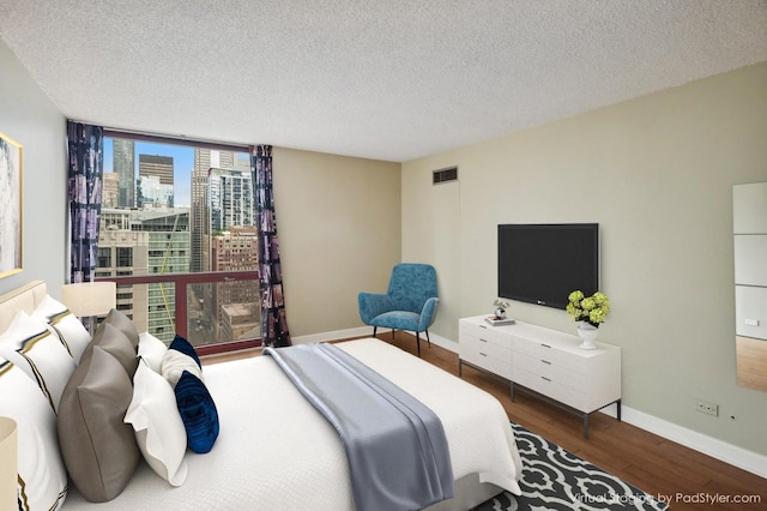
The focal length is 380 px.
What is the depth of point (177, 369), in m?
1.965
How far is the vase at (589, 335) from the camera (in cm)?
302.1
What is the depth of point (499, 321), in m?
3.732
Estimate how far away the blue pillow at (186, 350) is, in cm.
236.8
